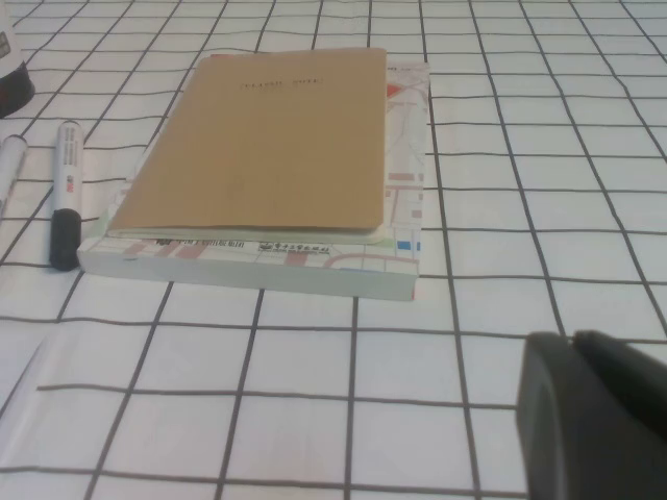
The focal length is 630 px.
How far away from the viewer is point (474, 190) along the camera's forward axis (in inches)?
14.87

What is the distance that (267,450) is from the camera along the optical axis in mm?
248

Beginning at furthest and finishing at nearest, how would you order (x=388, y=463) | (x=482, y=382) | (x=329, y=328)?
1. (x=329, y=328)
2. (x=482, y=382)
3. (x=388, y=463)

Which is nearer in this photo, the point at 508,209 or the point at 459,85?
the point at 508,209

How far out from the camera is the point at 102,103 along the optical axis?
1.564 ft

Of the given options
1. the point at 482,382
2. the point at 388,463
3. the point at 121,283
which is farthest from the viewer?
the point at 121,283

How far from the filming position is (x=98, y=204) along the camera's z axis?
0.38m

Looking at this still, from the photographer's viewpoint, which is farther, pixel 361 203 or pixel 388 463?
pixel 361 203

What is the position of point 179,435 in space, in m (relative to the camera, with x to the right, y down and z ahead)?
(-0.058, 0.072, 0.254)

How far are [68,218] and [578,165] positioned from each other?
305 millimetres

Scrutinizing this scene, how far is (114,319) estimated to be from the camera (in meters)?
0.30

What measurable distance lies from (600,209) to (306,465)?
227 millimetres

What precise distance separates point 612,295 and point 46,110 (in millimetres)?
402

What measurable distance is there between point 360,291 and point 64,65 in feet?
1.21

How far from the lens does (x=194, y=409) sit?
26.3 centimetres

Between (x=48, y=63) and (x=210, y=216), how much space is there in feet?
1.01

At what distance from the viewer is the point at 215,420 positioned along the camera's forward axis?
0.850 ft

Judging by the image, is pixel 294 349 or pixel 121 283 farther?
pixel 121 283

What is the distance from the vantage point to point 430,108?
1.496 feet

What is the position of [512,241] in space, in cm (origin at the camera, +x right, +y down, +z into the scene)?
(10.1, -0.9, 34.1)

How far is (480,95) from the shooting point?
469 millimetres

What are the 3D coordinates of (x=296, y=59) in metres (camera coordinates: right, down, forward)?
(-0.021, -0.144, 0.462)

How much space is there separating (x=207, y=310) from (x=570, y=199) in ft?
0.71
